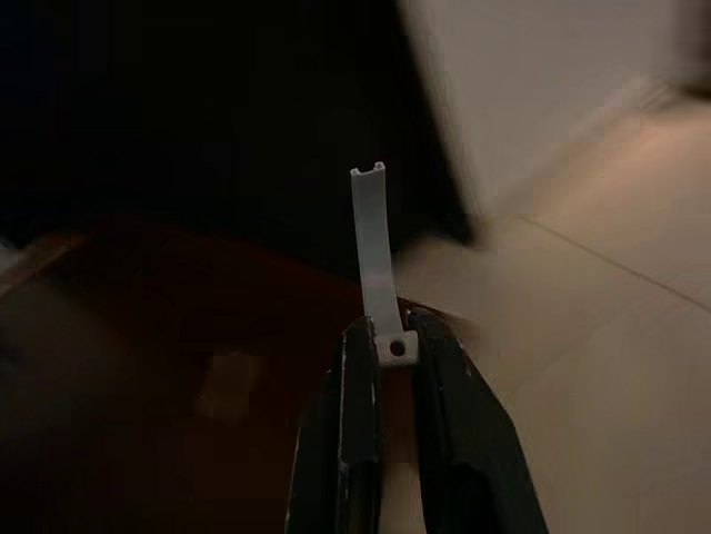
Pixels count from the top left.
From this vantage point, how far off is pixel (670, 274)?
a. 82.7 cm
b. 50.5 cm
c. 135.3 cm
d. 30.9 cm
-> a
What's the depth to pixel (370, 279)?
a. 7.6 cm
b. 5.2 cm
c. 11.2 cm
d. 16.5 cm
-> c
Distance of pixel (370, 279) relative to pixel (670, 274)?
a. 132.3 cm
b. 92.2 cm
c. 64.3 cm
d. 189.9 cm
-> b
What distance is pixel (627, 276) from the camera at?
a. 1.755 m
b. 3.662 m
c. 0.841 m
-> c
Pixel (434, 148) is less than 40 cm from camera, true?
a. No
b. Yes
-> a
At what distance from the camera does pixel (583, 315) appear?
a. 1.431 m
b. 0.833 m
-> b
